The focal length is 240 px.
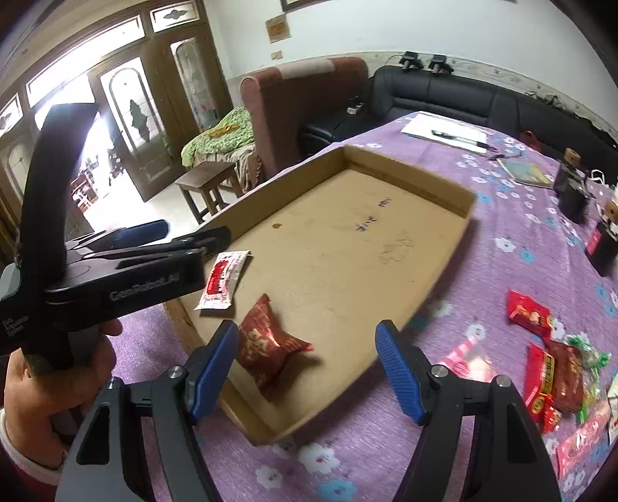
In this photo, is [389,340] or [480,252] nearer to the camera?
[389,340]

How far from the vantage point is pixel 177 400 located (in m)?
0.060

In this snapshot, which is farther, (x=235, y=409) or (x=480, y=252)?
(x=480, y=252)

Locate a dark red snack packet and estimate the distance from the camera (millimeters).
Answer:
[267,344], 148 millimeters

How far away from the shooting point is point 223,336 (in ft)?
0.323

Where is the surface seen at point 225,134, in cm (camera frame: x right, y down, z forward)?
(-76.5, -116.1, 188.9)

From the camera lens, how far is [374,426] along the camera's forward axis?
12.4cm

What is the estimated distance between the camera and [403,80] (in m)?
1.064

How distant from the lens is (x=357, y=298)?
0.190m

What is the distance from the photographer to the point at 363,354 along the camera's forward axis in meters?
0.159

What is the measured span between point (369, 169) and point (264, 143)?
1129mm

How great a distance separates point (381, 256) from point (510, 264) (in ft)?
0.484

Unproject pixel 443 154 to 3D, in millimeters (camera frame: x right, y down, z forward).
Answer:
(246, -192, 348)

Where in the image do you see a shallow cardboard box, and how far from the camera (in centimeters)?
[462,201], 22.4 centimeters

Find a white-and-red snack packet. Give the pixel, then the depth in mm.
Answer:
[222,280], 207 mm

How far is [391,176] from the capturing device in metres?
0.288

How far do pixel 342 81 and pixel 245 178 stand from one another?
0.964 meters

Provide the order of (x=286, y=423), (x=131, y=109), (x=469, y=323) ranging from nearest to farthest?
(x=286, y=423)
(x=469, y=323)
(x=131, y=109)

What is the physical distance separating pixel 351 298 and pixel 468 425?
14.1 centimetres

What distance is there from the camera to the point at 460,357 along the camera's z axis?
133 mm
